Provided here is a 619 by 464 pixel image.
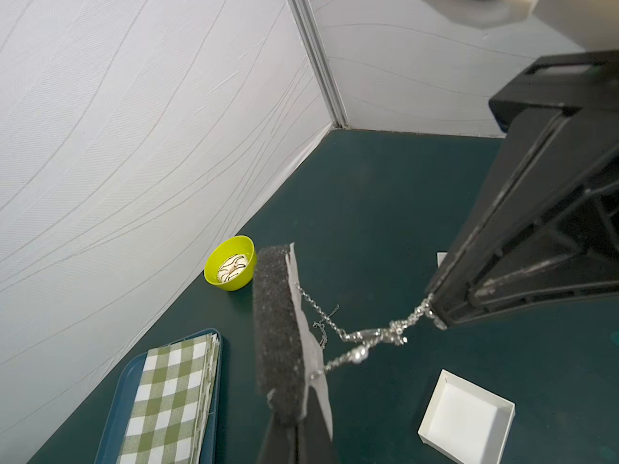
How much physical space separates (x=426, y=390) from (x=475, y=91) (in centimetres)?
54.2

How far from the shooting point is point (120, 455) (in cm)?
48.3

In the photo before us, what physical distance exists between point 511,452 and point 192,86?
0.713 m

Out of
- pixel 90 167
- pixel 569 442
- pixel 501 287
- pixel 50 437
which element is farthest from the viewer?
pixel 50 437

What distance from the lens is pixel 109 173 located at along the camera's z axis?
559 millimetres

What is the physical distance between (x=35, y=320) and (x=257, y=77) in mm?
624

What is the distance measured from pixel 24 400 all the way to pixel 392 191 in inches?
30.18

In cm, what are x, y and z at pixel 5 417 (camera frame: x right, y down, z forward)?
(-53.0, 30.3, 52.7)

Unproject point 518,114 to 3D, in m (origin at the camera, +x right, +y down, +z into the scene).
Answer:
(0.087, -0.046, 0.138)

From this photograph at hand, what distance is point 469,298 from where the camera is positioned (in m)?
0.124

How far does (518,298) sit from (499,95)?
0.280 feet

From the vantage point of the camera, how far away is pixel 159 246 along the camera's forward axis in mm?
656

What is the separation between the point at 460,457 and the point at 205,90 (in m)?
0.691

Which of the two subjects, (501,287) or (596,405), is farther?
(596,405)

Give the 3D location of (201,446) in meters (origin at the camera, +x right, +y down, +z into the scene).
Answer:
(-0.154, 0.286, 0.446)

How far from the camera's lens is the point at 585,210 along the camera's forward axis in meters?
0.108

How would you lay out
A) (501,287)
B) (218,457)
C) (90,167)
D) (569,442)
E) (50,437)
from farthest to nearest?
(50,437) > (90,167) > (218,457) > (569,442) > (501,287)

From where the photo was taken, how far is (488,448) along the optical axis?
1.102ft

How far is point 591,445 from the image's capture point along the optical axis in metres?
0.311

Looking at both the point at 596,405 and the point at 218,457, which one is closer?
the point at 596,405

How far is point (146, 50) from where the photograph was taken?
1.820 ft

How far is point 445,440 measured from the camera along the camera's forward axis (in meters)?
0.352
